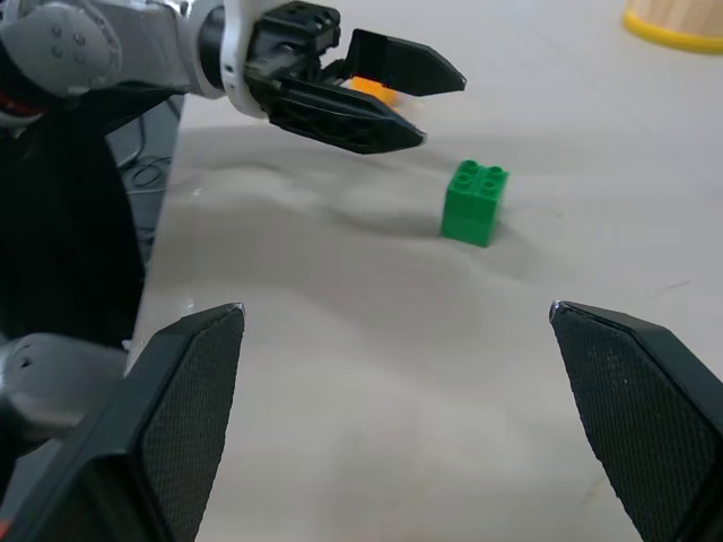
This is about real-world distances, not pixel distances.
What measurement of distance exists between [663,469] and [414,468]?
0.125 metres

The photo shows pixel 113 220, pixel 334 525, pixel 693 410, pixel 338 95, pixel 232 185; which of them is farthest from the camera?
pixel 113 220

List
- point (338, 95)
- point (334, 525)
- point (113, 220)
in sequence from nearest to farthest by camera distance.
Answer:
point (334, 525), point (338, 95), point (113, 220)

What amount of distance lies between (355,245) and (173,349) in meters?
0.205

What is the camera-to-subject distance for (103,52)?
239 millimetres

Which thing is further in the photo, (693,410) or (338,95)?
(338,95)

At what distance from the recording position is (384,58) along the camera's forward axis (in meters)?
0.276

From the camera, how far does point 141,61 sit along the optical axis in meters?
0.245

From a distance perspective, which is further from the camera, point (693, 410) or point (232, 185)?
point (232, 185)

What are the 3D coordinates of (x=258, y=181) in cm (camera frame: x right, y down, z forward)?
(-7.0, -6.4, 32.2)

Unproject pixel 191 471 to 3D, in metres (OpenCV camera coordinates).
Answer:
(-0.026, 0.031, 0.069)

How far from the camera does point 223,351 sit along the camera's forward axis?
8.7cm

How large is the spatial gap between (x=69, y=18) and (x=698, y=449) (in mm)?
299

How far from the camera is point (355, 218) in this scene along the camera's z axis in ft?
0.948

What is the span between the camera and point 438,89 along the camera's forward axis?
0.274 m

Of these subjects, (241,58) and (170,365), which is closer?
(170,365)

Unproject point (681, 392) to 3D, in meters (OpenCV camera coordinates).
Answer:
(0.047, 0.018, 0.063)

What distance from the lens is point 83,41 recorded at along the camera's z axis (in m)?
0.234

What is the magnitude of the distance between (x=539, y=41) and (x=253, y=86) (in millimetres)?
400

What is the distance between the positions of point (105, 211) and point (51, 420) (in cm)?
55.9

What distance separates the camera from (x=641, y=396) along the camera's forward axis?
7.1cm

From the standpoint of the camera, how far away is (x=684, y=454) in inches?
2.46
